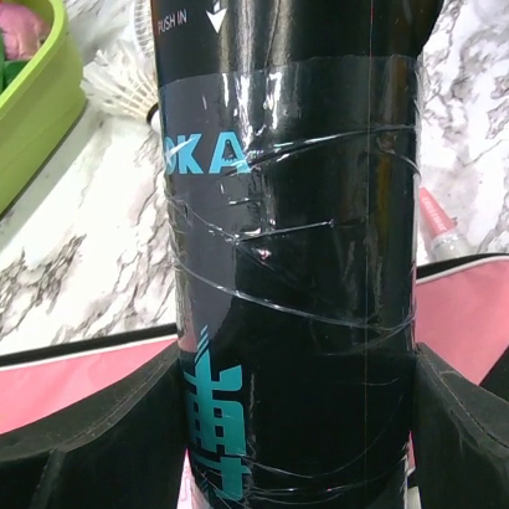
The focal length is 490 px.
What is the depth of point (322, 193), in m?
0.10
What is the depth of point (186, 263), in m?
0.11
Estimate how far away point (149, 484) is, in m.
0.10
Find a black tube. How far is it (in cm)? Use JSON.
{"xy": [296, 240], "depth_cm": 9.8}
